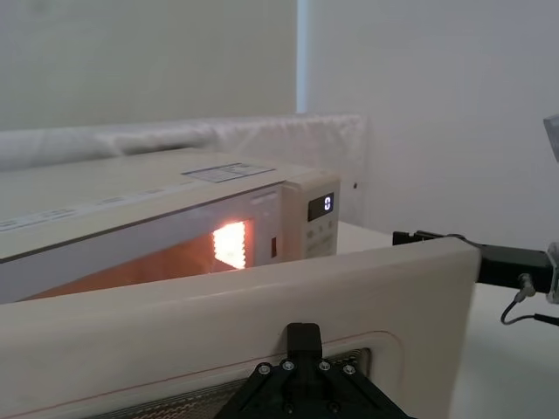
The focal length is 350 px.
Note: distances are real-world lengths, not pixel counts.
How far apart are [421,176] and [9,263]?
3.044ft

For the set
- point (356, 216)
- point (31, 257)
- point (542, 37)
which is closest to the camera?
point (31, 257)

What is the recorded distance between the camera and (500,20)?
0.750 metres

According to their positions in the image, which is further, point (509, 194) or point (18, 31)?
point (509, 194)

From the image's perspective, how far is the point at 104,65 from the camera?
0.589 meters

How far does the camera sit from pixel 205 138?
24.10 inches

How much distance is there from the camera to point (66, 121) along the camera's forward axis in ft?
1.840

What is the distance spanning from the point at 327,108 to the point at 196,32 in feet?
1.489

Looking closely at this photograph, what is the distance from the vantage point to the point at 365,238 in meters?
0.867

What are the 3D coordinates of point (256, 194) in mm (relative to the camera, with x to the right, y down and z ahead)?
(-25, -15, 337)

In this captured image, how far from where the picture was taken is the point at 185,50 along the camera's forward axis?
710mm

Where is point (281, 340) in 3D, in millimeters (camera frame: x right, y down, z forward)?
(0, 64, 168)

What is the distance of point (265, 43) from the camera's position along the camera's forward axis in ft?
2.909

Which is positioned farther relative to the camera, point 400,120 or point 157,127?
point 400,120

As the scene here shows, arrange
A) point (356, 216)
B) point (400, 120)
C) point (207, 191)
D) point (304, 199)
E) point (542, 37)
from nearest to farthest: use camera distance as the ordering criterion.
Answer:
point (207, 191) < point (304, 199) < point (542, 37) < point (400, 120) < point (356, 216)

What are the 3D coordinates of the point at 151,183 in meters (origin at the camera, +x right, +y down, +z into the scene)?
(-0.130, -0.026, 0.343)

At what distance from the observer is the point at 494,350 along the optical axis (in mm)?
467

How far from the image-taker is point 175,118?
726 millimetres

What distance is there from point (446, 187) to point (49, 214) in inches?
35.21

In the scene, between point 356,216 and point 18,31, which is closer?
point 18,31

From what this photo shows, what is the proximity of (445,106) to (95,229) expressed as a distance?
870 millimetres

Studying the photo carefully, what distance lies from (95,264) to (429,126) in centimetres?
87.7

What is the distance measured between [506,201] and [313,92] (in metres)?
0.602
